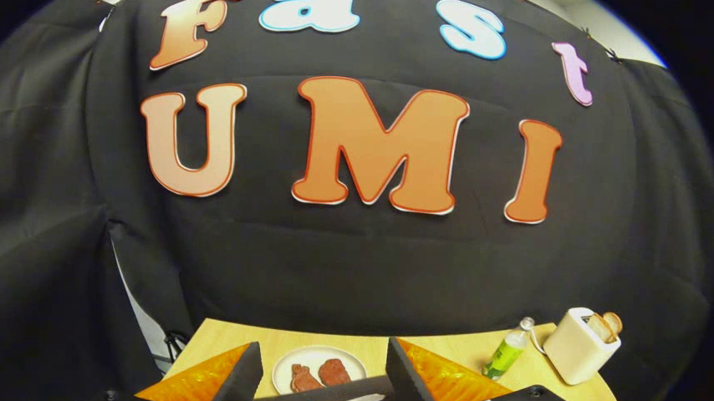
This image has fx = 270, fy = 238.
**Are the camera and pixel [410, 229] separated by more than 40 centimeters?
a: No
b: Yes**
b

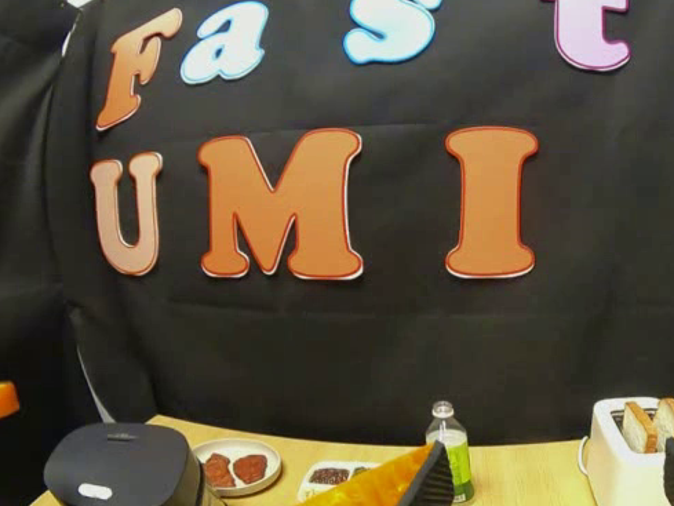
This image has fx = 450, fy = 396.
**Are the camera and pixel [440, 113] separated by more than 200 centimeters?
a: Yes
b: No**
b

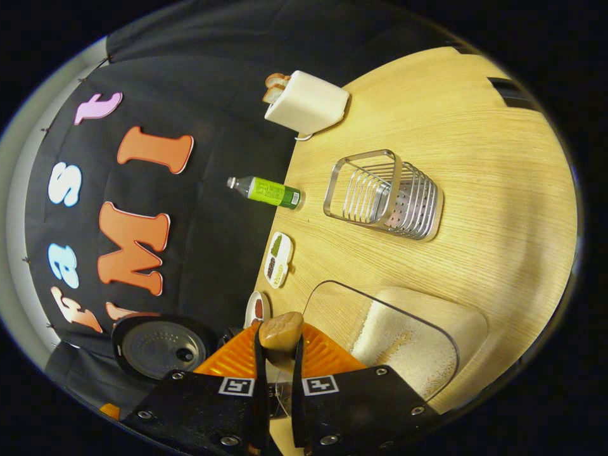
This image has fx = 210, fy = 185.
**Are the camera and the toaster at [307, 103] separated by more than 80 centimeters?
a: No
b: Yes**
a

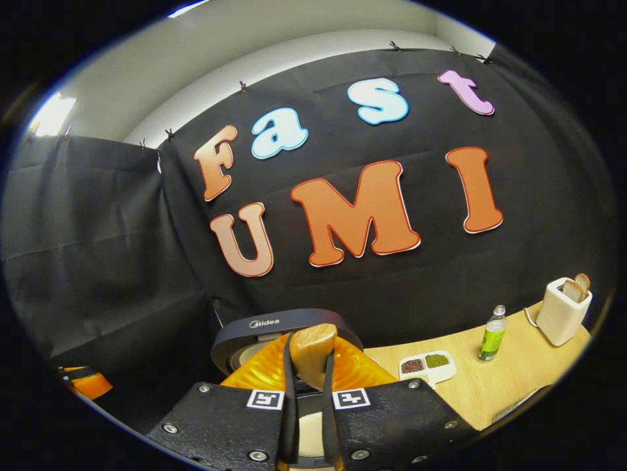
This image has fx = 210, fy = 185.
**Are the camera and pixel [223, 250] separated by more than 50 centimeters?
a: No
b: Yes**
b

